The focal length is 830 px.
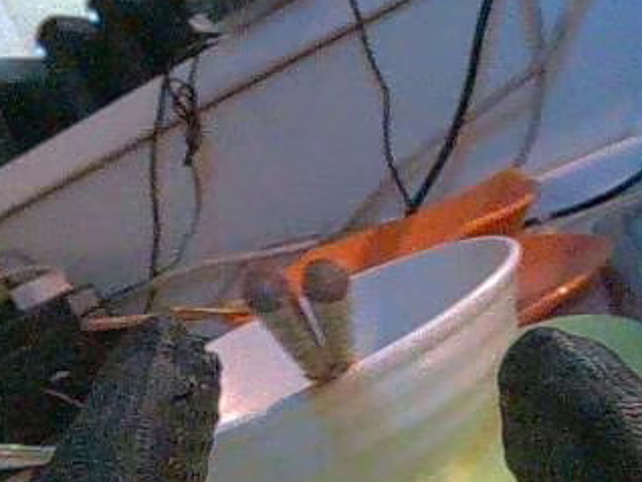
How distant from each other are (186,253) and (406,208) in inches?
7.71

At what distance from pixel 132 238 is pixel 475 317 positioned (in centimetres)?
51.8

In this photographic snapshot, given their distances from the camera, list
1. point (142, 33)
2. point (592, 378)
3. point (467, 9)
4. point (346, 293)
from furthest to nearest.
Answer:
1. point (142, 33)
2. point (467, 9)
3. point (346, 293)
4. point (592, 378)

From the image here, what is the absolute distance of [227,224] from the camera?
26.27 inches

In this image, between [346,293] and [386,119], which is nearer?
[346,293]

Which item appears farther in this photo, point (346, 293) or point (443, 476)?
point (443, 476)

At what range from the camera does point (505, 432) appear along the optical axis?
0.340 ft

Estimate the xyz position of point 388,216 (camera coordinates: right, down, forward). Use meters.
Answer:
(0.050, -0.017, 0.619)

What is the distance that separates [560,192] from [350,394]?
1.390ft

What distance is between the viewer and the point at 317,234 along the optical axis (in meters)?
0.643

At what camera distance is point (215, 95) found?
638mm

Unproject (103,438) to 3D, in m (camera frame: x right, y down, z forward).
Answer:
(-0.020, 0.018, 0.073)

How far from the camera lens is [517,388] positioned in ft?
0.319

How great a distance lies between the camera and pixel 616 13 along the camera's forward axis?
54.8cm

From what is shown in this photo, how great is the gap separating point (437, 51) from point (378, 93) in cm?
5.0

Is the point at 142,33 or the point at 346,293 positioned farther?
the point at 142,33

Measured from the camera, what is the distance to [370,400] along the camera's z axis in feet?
0.685

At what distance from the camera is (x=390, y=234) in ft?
1.727

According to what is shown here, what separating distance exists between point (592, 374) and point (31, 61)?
30.49 inches

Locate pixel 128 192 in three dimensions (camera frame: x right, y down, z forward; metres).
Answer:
(-0.163, -0.040, 0.690)

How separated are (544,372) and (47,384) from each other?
611 mm

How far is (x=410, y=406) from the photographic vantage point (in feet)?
0.706

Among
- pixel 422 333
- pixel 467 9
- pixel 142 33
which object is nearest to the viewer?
pixel 422 333
